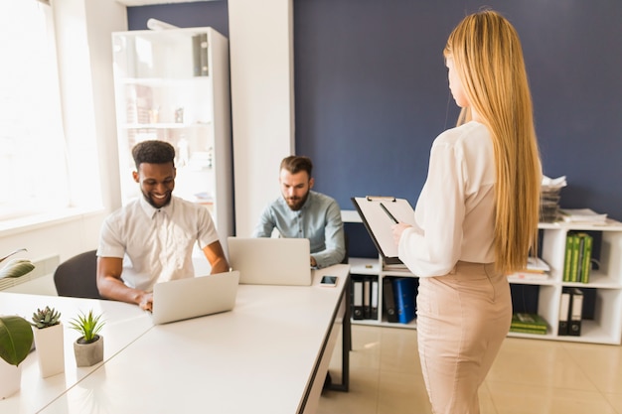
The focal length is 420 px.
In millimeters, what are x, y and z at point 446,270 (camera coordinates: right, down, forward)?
(391, 183, 1199)

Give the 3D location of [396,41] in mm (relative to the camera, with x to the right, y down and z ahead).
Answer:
(692, -1336, 3354)

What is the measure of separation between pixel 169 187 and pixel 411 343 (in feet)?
6.70

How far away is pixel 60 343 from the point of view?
1.21 meters

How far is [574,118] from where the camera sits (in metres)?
3.16

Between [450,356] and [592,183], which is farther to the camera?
[592,183]

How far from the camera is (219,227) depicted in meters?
3.48

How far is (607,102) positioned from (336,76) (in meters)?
2.06

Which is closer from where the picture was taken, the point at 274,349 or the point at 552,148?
the point at 274,349

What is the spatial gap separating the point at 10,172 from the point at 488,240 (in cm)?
325

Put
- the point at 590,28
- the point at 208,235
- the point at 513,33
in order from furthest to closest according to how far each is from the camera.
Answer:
the point at 590,28 → the point at 208,235 → the point at 513,33

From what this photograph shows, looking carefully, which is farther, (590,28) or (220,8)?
(220,8)

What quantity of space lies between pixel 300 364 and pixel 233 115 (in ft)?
8.44

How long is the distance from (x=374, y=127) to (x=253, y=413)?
9.17 feet

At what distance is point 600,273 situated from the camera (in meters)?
3.19

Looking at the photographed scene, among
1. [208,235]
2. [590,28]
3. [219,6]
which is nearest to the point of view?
[208,235]

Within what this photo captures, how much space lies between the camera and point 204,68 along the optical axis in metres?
3.34

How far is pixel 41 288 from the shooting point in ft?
9.30

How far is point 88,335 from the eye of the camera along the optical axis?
4.16 ft

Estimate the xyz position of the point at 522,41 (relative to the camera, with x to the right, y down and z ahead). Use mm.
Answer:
(1606, -1262, 3168)

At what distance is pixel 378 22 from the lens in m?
3.36

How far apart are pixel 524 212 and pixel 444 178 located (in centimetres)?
26

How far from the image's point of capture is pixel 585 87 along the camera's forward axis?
3.12 metres
